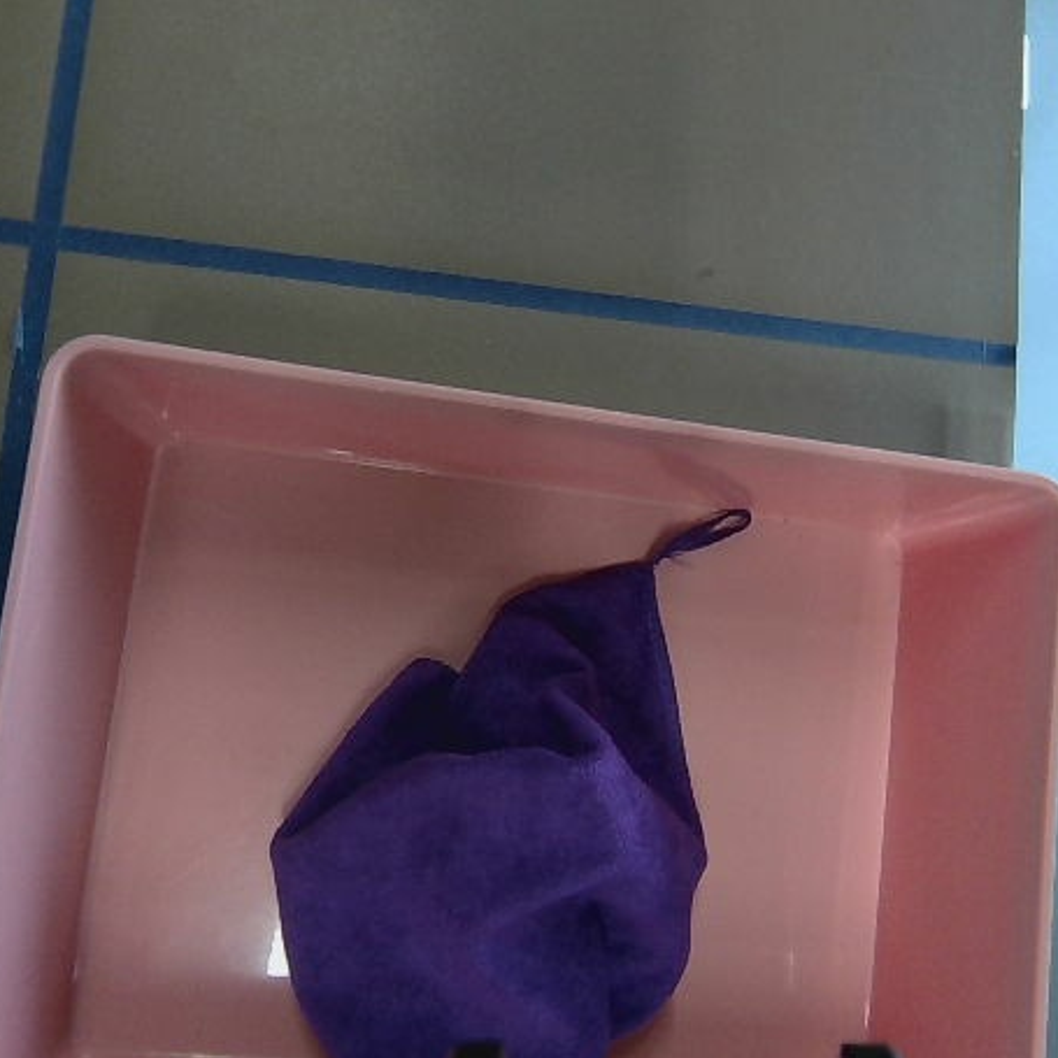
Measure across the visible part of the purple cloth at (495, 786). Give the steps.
Physical span ≈ 13.8 cm
Endpoints: (327, 766), (696, 812)
Span in the image = √((696 - 327)² + (812 - 766)²) = 372 px
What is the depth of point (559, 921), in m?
0.359
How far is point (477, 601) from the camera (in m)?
0.420
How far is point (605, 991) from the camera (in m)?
0.368
